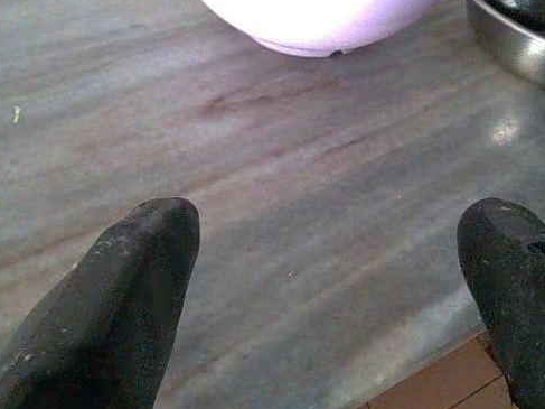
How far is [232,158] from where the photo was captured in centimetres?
16.3

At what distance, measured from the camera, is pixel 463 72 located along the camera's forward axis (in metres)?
0.211

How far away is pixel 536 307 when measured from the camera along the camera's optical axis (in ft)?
0.228

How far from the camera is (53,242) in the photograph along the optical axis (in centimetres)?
13.6

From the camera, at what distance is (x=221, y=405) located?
10.8 cm

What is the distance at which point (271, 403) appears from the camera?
0.109m

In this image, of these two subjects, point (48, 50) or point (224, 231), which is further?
point (48, 50)

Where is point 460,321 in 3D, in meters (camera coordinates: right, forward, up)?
(0.053, 0.125, -0.033)

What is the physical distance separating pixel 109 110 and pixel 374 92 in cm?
11.0

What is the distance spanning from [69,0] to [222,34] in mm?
84

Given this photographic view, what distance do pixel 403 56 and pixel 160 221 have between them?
0.568 ft

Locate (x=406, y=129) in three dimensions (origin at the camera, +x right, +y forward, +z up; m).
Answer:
(0.054, 0.180, 0.030)

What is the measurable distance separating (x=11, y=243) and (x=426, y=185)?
13.4 cm

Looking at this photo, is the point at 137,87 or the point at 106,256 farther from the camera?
the point at 137,87

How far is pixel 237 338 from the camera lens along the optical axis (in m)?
0.119

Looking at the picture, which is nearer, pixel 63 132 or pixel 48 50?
pixel 63 132

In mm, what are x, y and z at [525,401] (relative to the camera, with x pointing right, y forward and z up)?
(41, 72, -32)

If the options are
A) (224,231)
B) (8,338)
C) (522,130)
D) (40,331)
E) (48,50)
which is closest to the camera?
(40,331)

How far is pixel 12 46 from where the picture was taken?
0.671ft

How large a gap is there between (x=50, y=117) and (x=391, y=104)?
0.443ft

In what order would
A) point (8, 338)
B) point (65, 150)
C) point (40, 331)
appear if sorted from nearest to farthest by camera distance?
1. point (40, 331)
2. point (8, 338)
3. point (65, 150)

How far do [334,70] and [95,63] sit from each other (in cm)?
10.5

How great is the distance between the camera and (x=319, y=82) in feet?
0.648
